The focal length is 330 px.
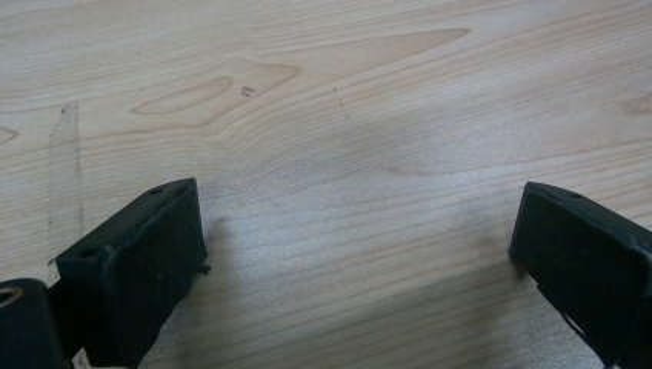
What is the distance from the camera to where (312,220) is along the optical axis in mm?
124

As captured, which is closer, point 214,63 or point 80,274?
point 80,274

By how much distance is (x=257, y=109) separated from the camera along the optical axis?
14.3 centimetres

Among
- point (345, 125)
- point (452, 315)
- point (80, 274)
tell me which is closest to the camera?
point (80, 274)

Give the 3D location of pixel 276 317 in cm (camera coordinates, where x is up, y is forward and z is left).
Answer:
(-4.4, 11.0, 1.7)

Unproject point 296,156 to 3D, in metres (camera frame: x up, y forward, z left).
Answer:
(0.012, 0.134, 0.012)

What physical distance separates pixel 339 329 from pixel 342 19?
142 mm

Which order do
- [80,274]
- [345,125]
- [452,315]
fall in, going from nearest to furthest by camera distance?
[80,274], [452,315], [345,125]

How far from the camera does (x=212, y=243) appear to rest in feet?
0.39

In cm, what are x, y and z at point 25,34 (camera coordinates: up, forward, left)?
(7.2, 16.0, 14.5)

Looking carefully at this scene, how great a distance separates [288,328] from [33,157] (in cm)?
12.3

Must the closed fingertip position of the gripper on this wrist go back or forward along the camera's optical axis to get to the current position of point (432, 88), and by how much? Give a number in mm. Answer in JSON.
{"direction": "forward", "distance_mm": 34}

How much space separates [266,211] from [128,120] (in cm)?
7.4

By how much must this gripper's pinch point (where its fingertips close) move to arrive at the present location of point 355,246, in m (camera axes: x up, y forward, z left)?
(-0.015, 0.006, -0.001)

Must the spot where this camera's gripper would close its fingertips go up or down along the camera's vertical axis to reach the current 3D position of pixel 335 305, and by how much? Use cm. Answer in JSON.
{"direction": "down", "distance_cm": 3.3}

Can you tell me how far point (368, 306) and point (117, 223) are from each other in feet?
0.26

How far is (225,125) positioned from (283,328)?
8.3 cm

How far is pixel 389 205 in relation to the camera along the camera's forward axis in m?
0.13

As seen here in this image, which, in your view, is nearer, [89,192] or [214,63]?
[89,192]

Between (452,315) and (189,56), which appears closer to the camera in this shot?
(452,315)

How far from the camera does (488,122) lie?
0.462 ft

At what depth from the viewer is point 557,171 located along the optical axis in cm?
13.2

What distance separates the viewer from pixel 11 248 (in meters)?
0.12

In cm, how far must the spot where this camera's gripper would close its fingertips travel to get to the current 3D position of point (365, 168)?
2.4

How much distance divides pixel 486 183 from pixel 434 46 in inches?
2.83

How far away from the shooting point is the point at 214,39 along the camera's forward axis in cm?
16.0

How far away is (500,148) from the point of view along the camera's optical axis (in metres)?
0.14
